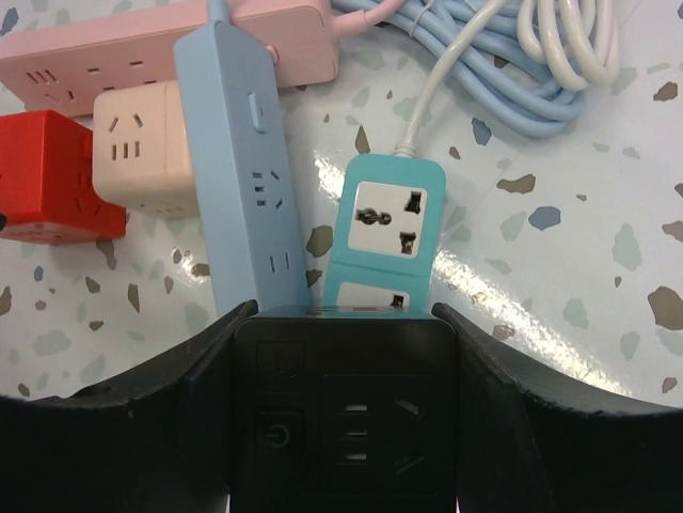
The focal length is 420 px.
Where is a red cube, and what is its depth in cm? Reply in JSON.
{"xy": [48, 192], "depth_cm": 20.6}
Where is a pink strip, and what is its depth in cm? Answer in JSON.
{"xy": [160, 48], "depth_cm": 21.9}
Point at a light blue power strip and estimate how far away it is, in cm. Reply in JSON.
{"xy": [240, 182], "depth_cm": 18.0}
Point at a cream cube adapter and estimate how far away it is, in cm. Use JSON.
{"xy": [133, 150], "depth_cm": 19.9}
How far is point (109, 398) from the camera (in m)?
0.07
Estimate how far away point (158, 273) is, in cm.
25.4
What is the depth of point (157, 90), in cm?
20.0
